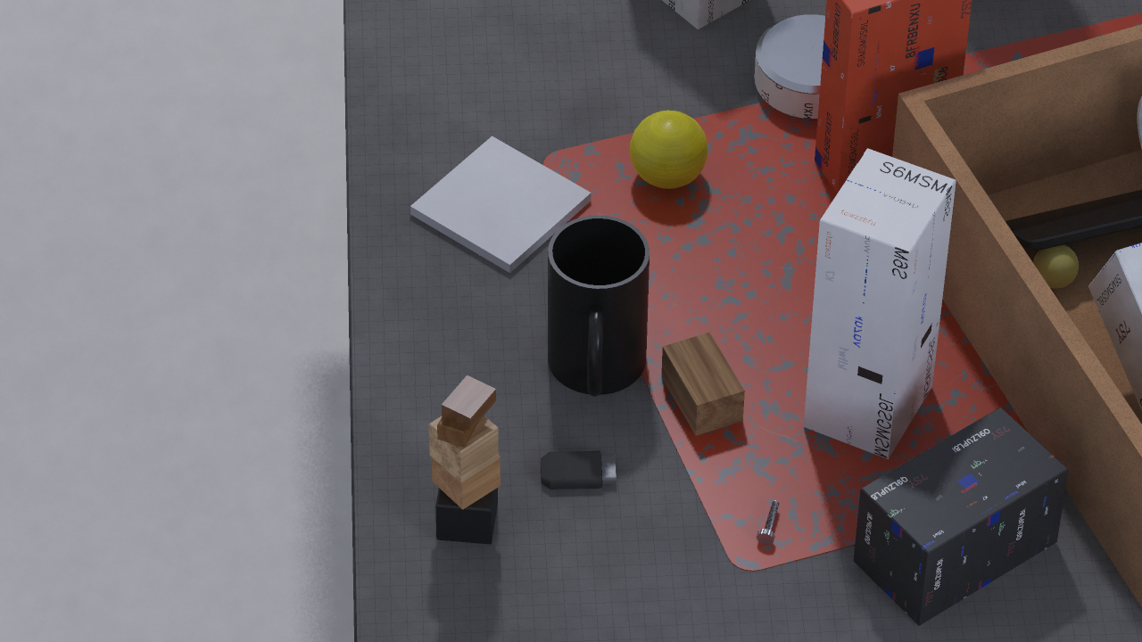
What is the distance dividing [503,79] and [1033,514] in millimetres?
584

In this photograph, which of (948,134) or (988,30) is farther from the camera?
(988,30)

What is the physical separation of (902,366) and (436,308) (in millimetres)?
353

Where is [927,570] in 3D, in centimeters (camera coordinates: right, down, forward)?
(23.0, 16.1, 244.9)

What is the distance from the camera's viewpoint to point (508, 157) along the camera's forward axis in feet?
9.10

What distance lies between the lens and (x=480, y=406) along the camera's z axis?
2.45 m

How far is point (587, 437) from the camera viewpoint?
2.60 m

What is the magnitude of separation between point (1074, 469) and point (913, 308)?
0.16 metres

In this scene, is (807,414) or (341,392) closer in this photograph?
(807,414)

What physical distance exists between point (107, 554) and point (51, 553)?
2.06 inches

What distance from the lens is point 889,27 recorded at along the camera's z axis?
2.66 meters

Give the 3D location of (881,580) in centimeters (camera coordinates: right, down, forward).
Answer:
(20.5, 17.1, 250.6)

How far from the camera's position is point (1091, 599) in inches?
98.77

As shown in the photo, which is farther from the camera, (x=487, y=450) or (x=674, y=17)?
(x=674, y=17)

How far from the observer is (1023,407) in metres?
2.60

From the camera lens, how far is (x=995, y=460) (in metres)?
2.49

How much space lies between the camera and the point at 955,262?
2648 millimetres
